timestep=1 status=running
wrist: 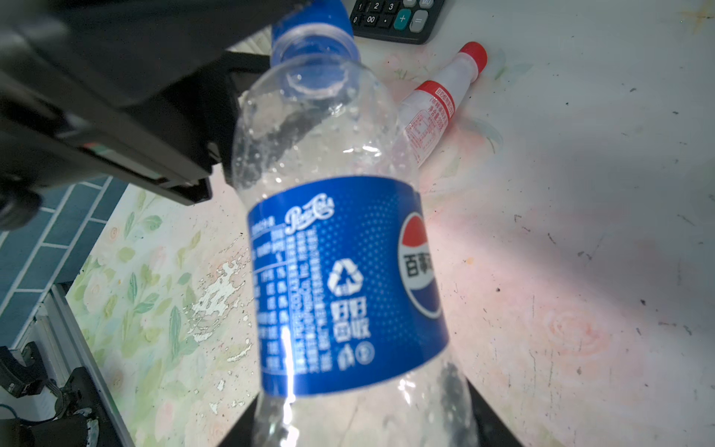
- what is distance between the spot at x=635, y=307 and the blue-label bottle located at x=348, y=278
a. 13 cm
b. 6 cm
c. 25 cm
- c
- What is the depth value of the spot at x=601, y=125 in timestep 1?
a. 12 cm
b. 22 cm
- b
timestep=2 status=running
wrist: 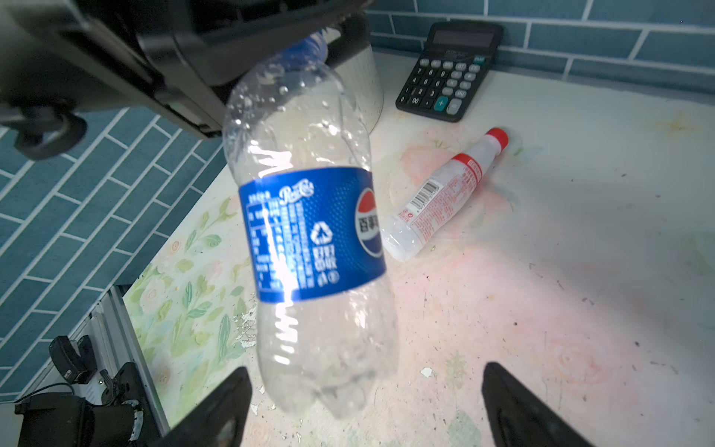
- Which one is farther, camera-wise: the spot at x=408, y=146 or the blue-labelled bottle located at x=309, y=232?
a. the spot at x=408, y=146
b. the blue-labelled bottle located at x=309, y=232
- a
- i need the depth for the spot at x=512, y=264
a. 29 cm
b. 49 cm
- a
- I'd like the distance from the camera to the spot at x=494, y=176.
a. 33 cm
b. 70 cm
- a
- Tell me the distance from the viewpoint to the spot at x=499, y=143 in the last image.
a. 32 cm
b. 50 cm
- a
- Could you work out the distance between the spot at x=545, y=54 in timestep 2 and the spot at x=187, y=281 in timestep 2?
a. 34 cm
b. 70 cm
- b
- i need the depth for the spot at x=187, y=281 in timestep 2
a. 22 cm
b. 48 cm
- b
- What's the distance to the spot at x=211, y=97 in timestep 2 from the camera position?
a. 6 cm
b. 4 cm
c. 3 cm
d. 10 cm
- d
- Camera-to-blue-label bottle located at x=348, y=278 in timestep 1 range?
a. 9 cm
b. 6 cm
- b
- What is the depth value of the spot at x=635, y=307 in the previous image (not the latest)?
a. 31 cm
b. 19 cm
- b
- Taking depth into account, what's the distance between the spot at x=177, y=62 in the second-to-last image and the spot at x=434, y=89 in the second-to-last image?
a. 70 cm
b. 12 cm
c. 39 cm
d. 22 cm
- d
